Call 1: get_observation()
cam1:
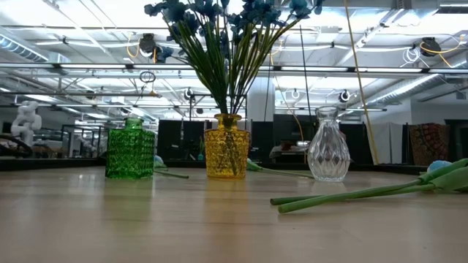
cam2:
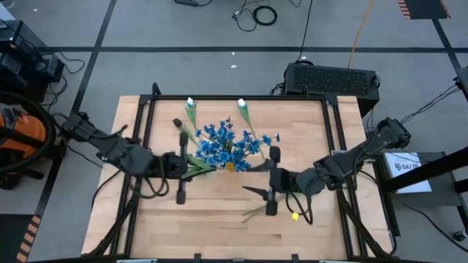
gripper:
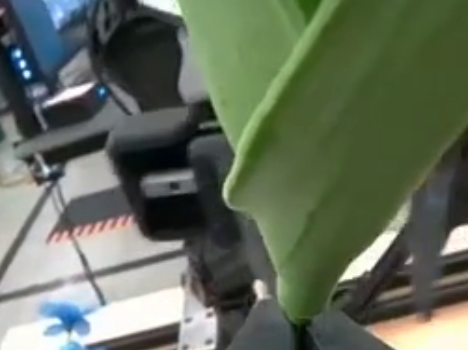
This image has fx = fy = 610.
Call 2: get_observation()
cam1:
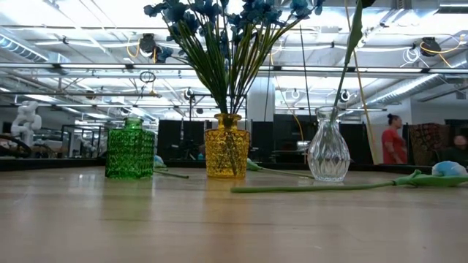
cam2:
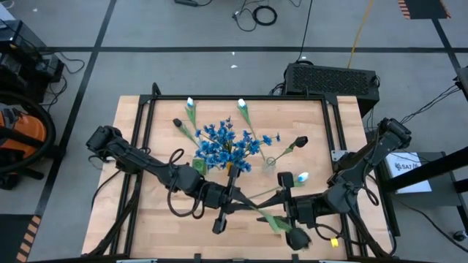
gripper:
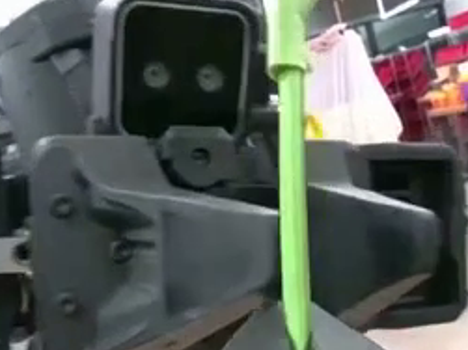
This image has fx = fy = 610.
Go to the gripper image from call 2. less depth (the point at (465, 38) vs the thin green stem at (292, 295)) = thin green stem at (292, 295)
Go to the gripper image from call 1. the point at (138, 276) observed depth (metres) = 2.64
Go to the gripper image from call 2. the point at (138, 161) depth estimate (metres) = 0.16
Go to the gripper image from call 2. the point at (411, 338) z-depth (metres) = 3.06
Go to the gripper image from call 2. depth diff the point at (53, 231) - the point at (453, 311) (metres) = -0.05
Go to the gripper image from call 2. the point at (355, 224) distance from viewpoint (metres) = 0.12
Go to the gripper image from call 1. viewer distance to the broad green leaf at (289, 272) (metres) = 0.10
